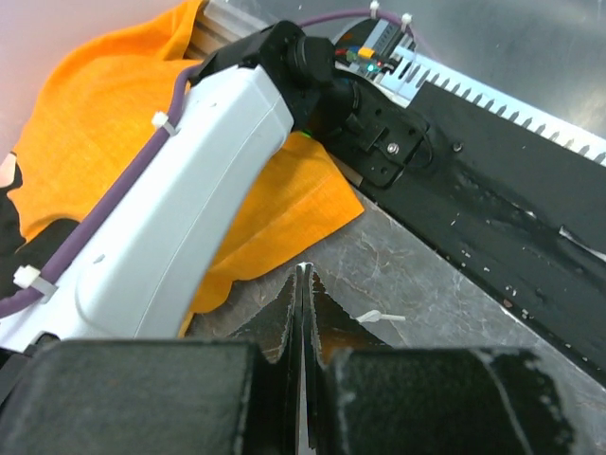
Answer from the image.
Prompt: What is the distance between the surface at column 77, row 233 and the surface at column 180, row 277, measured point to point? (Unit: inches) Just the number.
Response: 1.9

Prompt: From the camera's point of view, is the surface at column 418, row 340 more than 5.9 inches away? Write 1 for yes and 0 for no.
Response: 1

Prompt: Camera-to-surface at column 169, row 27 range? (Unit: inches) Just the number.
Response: 19.3

